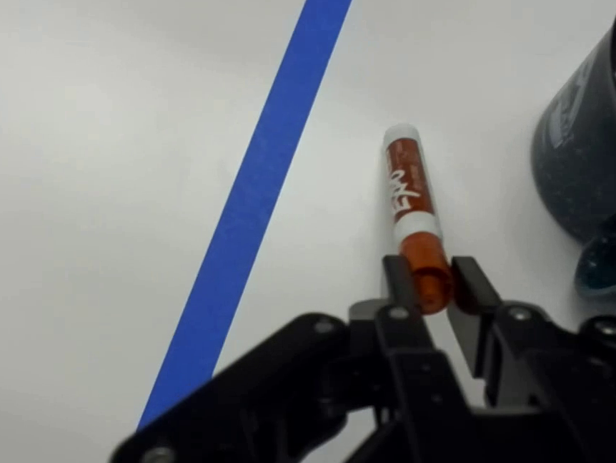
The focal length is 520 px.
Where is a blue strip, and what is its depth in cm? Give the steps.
Location: (205, 321)
Edge pixels: (230, 192), (272, 209)
Apparent span = sqrt((272 - 230)**2 + (209 - 192)**2) = 45 px
Real span ~ 2.3 cm
Depth = focal length * real span / apparent span = 520 * 2.3 / 45 = 26.6 cm
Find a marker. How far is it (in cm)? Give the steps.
Location: (418, 232)
Edge pixels: (394, 224), (435, 214)
Apparent span = sqrt((435 - 394)**2 + (224 - 214)**2) = 42 px
Real span ~ 1.5 cm
Depth = focal length * real span / apparent span = 520 * 1.5 / 42 = 18.6 cm
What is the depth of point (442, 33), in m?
0.279
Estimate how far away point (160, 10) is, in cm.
28.4
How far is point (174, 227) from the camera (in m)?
0.256
